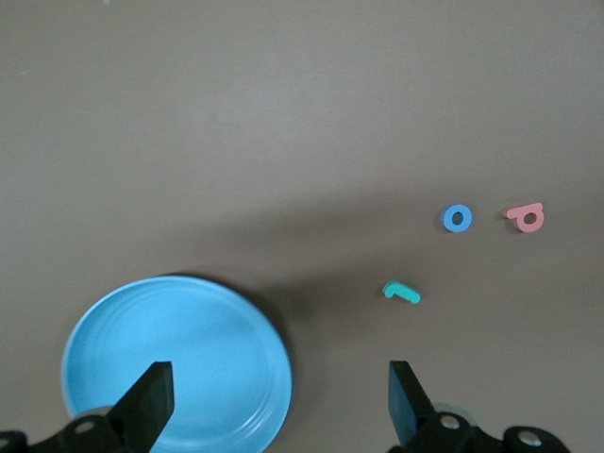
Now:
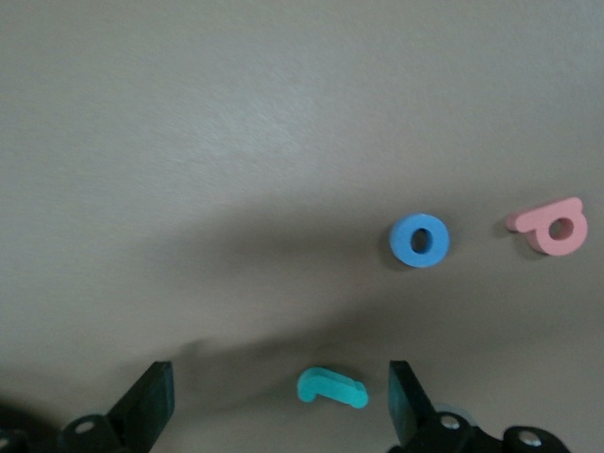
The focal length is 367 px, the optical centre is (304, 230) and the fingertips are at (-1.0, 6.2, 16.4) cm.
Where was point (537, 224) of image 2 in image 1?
[518, 214]
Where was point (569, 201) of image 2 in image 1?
[535, 204]
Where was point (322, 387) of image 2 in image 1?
[397, 290]
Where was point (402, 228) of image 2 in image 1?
[448, 211]
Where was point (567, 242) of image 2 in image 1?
[533, 225]
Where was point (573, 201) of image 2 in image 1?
[537, 204]
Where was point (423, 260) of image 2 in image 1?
[457, 228]
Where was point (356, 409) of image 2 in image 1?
[414, 303]
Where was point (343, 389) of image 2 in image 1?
[407, 292]
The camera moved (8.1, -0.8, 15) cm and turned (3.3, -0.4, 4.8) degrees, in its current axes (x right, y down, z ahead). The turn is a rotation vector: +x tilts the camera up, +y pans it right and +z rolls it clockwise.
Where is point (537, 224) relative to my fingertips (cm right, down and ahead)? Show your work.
Match in image 1: (518, 214)
Lens distortion: small
Without the rotation = (518, 214) rotated by (-3.3, 0.4, -4.8) degrees = (520, 217)
Shift in x = 520 - 537 = -17 px
Pixels from centre = 520 - 304 = 216 px
Depth = (focal length · move right - pixels from centre · move ahead) / shift = (367 · 8.1 - 216 · 15) / (-17) = (2972.7 - 3240) / (-17) = -267.3 / (-17) = 15.7 cm
Right of the camera = (x - centre x) · depth / focal length = (537 - 304) · 15.7 / 367 = 10.0 cm
Down from the camera = (y - centre y) · depth / focal length = (224 - 230) · 15.7 / 367 = -0.3 cm
From the fingertips = (right, down, depth) - fingertips = (10.0, -0.3, 15.7) - (-1.0, 6.2, 16.4) = (11.0, -6.5, -0.7) cm
Between the fingers? no
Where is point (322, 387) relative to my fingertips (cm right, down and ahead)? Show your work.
Match in image 1: (397, 290)
Lens distortion: small
Without the rotation = (397, 290) rotated by (-3.3, 0.4, -4.8) degrees = (406, 304)
Shift in x = 406 - 322 = 84 px
Pixels from centre = 406 - 304 = 102 px
Depth = (focal length · move right - pixels from centre · move ahead) / shift = (367 · 8.1 - 102 · 15) / 84 = (2972.7 - 1530) / 84 = 1442.7 / 84 = 17.2 cm
Right of the camera = (x - centre x) · depth / focal length = (322 - 304) · 17.2 / 367 = 0.8 cm
Down from the camera = (y - centre y) · depth / focal length = (387 - 230) · 17.2 / 367 = 7.4 cm
From the fingertips = (right, down, depth) - fingertips = (0.8, 7.4, 17.2) - (-1.0, 6.2, 16.4) = (1.8, 1.2, 0.8) cm
Between the fingers? maybe
